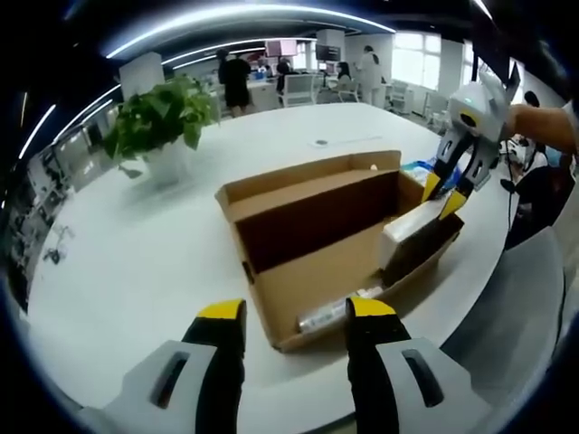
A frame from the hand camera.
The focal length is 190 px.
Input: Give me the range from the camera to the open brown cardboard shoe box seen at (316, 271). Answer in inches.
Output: The depth is 10.5 in.
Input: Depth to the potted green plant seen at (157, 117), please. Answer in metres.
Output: It's about 0.304 m away.
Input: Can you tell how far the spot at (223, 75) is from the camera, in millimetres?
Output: About 1950 mm from the camera.
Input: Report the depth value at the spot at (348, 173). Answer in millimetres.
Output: 417 mm, roughly.
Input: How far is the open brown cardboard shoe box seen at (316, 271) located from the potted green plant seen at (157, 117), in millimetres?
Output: I'd say 455 mm.
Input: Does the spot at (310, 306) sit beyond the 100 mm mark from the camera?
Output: Yes.
